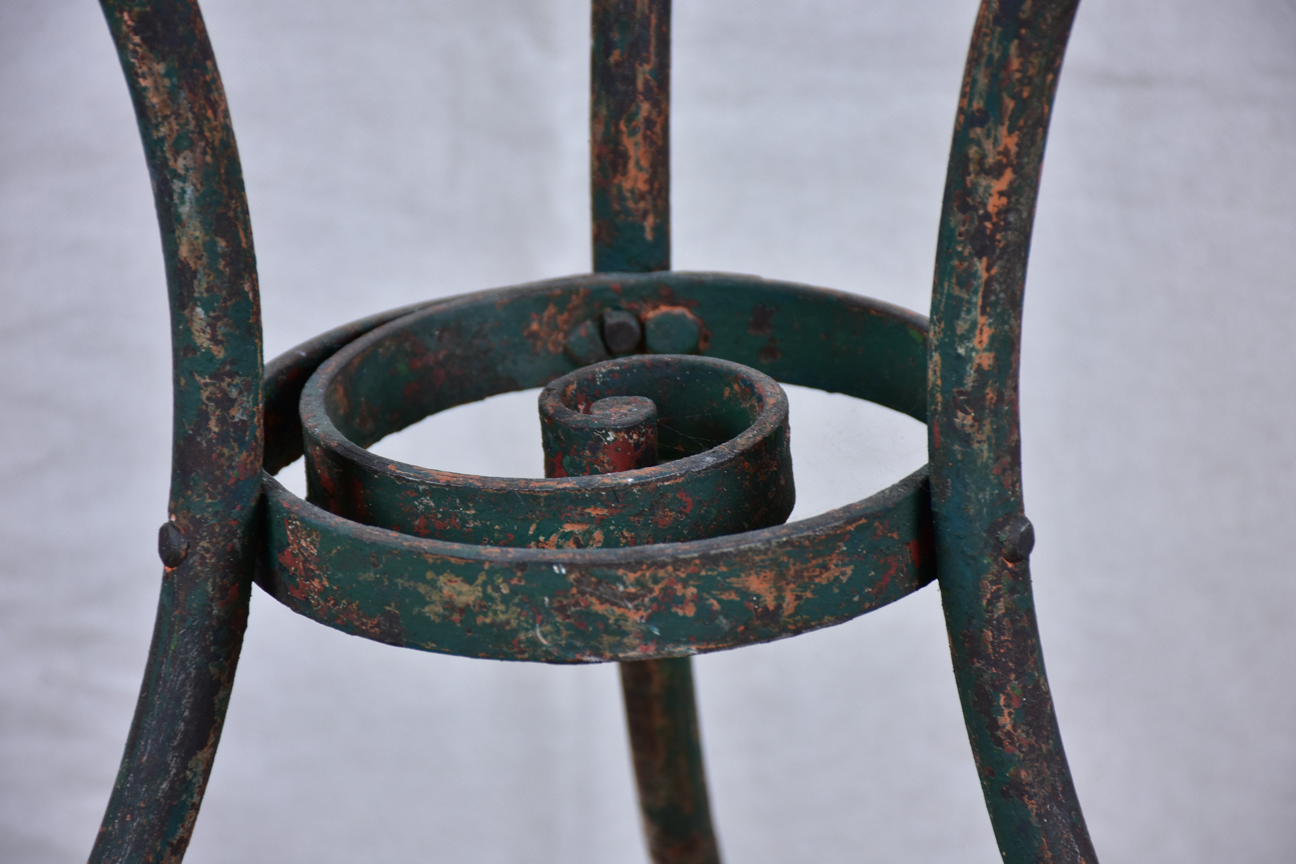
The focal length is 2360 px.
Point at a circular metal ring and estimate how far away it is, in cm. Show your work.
Position in the image: (610, 578)
Opposite edges: (268, 531), (921, 417)
Apparent size = √((921 − 268)² + (531 − 417)²) = 663 px
True size ≈ 19.5 cm
Distance = focal length × true size ÷ apparent size = 2360 × 19.5 ÷ 663 = 69.4 cm
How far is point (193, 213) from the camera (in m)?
0.690
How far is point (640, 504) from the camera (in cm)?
70.9
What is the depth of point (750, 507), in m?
0.734
